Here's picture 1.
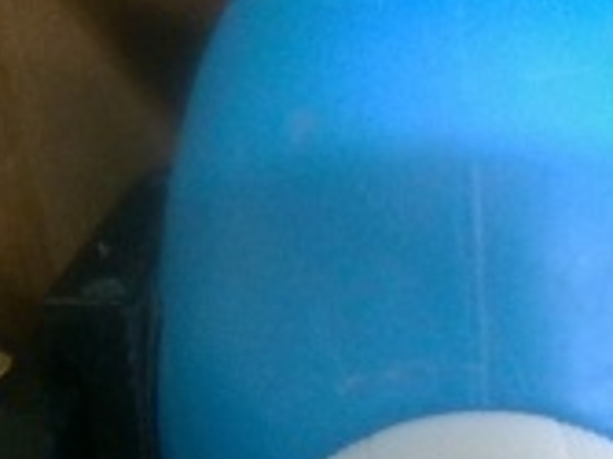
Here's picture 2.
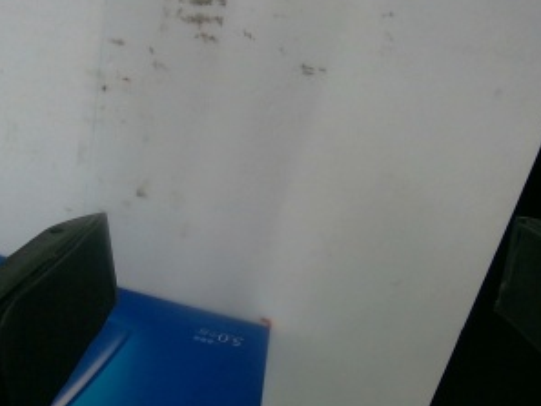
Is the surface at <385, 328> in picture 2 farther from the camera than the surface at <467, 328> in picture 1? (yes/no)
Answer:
yes
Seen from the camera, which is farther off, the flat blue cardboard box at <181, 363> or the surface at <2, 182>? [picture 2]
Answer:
the surface at <2, 182>
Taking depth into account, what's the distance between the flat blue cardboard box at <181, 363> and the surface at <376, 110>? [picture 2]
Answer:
~203 mm
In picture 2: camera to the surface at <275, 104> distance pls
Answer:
~263 mm
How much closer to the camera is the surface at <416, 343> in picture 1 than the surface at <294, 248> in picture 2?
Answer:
221 mm
